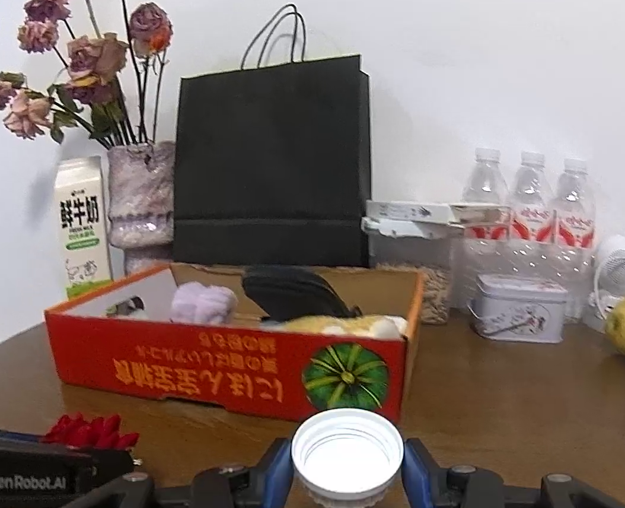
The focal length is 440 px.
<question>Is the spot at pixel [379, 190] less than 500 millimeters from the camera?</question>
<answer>no</answer>
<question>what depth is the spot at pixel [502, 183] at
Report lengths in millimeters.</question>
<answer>About 552 millimeters from the camera.</answer>
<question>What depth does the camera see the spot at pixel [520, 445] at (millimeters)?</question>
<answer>The depth is 258 millimeters.</answer>
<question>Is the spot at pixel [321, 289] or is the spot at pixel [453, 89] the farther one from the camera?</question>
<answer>The spot at pixel [453, 89] is further.</answer>
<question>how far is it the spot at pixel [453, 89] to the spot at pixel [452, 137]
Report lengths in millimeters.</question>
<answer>72 millimeters</answer>
